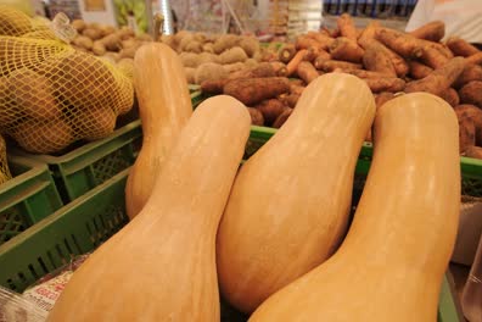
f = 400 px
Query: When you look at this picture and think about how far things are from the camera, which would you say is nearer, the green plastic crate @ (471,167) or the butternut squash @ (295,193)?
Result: The butternut squash.
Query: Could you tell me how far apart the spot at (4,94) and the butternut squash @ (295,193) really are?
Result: Roughly 403mm.
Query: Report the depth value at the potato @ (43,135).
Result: Roughly 555mm.
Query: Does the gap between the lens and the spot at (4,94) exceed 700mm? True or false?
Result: False.
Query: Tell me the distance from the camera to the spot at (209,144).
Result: Roughly 469mm.
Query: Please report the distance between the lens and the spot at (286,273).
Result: Roughly 416mm.
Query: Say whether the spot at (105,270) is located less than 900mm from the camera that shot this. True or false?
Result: True.
